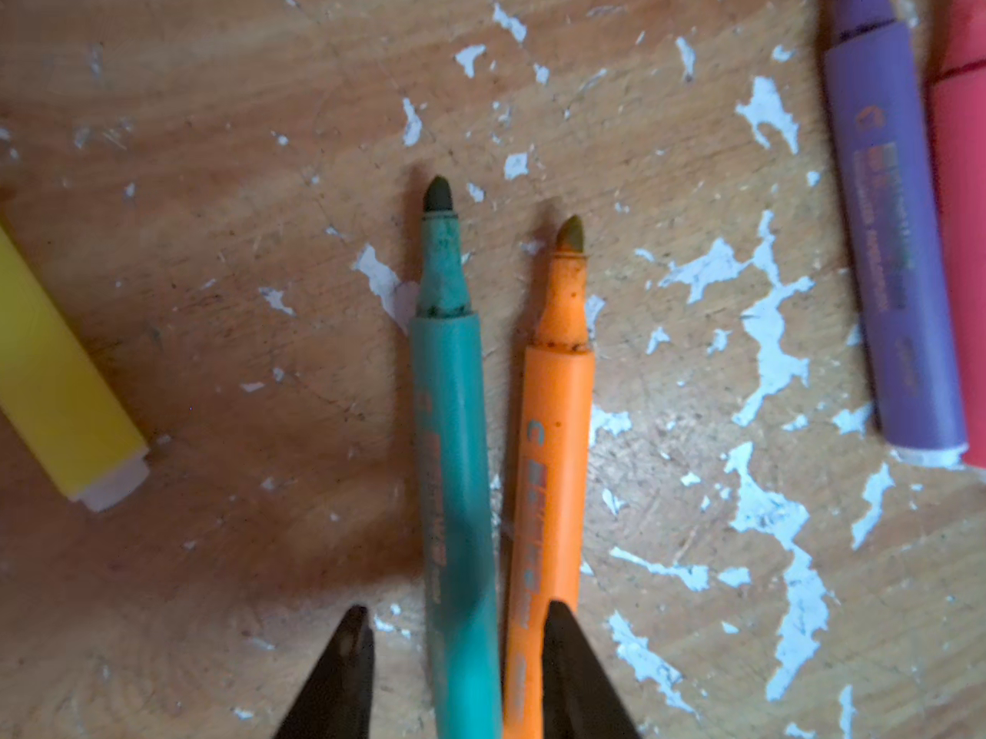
Query: If I poke the purple pen at (x=873, y=91) on its left side, will it slide toward the centre of the photo?
Result: No.
Query: If the green pen at (x=443, y=327) were stacked directly on top of the purple pen at (x=873, y=91), which way would the green pen at (x=443, y=327) have to shift sideways in the image: right or left?
Result: Right.
